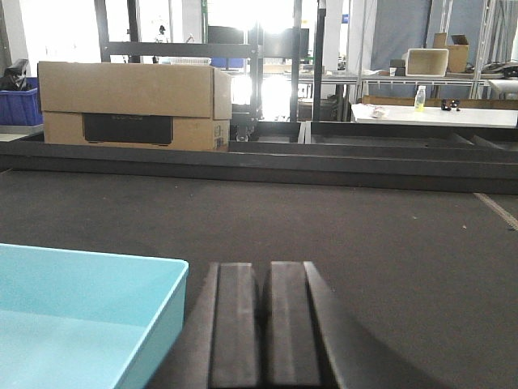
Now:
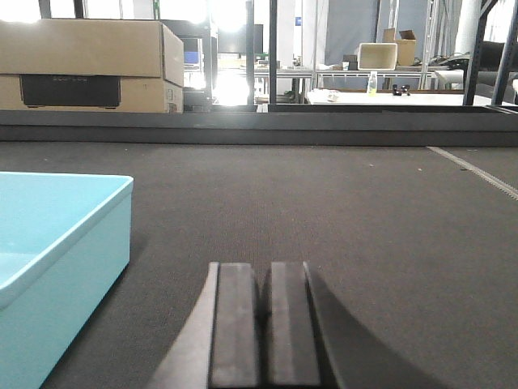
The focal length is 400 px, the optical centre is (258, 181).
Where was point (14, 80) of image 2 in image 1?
[77, 118]
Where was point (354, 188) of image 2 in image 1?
[396, 250]
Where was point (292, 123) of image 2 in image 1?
[335, 165]
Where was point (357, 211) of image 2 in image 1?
[397, 284]
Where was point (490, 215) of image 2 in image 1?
out of view
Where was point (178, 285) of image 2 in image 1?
hidden
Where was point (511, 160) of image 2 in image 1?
out of view
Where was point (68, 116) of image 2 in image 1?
[125, 152]
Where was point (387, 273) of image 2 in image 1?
[424, 371]
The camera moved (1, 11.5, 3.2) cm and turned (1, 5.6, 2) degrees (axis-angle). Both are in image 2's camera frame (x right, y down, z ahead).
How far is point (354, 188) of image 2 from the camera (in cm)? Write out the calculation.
Match in image 1: (396, 250)
Lens distortion: small
Without the rotation = (396, 250) rotated by (-1, -5.6, -2) degrees = (356, 251)
Parallax in y = 251 - 188 = 63 px
Pixels from centre = 251 - 181 = 70 px
Depth = (focal length * move down - pixels from centre * move ahead) / parallax = (400 * 11.5 - 70 * 3.2) / 63 = (4600 - 224) / 63 = 4376 / 63 = 69.5 cm
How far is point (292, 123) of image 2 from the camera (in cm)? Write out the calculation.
Match in image 1: (335, 165)
Lens distortion: small
Without the rotation = (335, 165) rotated by (-1, -5.6, -2) degrees = (295, 170)
Parallax in y = 170 - 123 = 47 px
Pixels from centre = 170 - 181 = -11 px
Depth = (focal length * move down - pixels from centre * move ahead) / parallax = (400 * 11.5 - (-11) * 3.2) / 47 = (4600 - (-35.2)) / 47 = 4635.2 / 47 = 98.6 cm
